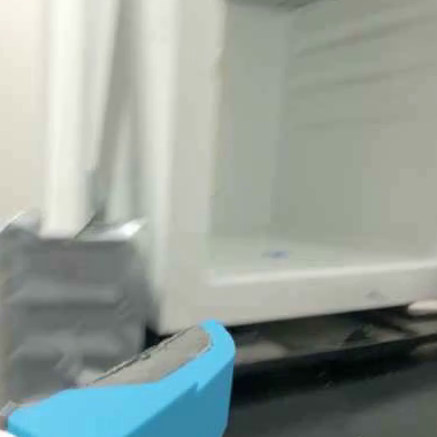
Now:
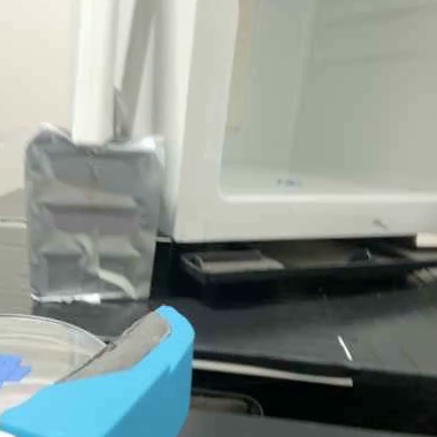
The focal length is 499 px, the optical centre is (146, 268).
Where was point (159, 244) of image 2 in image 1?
[147, 331]
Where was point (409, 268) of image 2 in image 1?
[412, 343]
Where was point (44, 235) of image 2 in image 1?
[16, 336]
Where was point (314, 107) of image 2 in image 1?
[290, 172]
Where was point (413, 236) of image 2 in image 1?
[408, 304]
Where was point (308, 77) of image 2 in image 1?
[282, 143]
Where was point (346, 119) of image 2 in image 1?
[324, 183]
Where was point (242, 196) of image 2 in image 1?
[230, 277]
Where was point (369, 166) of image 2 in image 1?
[353, 229]
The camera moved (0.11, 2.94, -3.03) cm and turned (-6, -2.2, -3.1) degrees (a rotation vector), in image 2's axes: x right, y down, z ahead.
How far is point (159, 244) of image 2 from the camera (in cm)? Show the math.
In image 1: (147, 331)
Lens distortion: small
Corrected for the turn = (147, 331) rotated by (6, 2.2, 3.1) degrees = (164, 279)
Disparity in y = 279 - 244 = 35 px
Pixels from centre = 279 - 268 = 11 px
Depth = (focal length × move down - pixels from centre × move ahead) / disparity = (499 × 2.94 - 11 × (-3.03)) / 35 = (1467.06 - (-33.33)) / 35 = 1500.39 / 35 = 42.9 cm
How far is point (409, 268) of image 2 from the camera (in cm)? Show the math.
In image 1: (412, 343)
Lens distortion: small
Corrected for the turn = (412, 343) rotated by (6, 2.2, 3.1) degrees = (431, 306)
Disparity in y = 306 - 268 = 38 px
Pixels from centre = 306 - 268 = 38 px
Depth = (focal length × move down - pixels from centre × move ahead) / disparity = (499 × 2.94 - 38 × (-3.03)) / 38 = (1467.06 - (-115.14)) / 38 = 1582.2 / 38 = 41.6 cm
